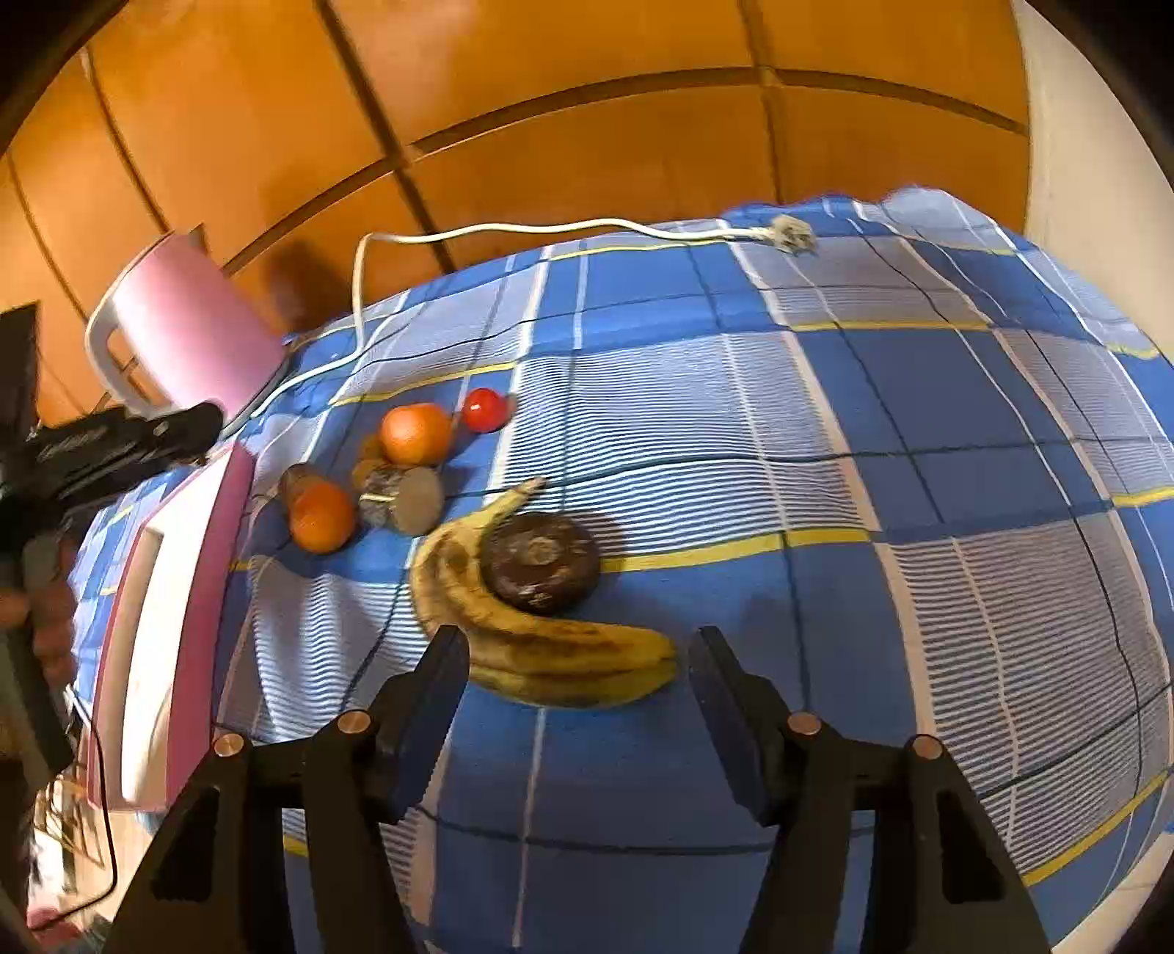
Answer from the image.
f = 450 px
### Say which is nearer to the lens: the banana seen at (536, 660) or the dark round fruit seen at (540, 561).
banana

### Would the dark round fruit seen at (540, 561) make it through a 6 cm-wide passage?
Yes

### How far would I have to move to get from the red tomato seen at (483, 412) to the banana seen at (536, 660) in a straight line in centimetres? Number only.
15

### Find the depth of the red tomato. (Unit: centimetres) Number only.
24

